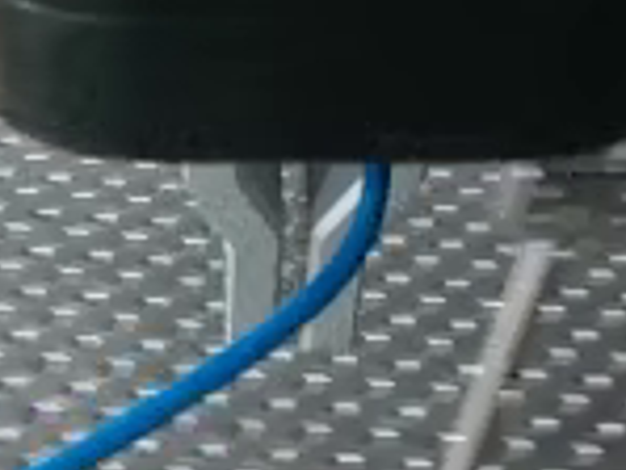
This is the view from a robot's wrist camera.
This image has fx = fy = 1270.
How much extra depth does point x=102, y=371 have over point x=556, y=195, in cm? 10.3 cm
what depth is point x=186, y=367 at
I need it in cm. 38.8 cm
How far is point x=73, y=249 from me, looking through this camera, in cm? 42.0 cm
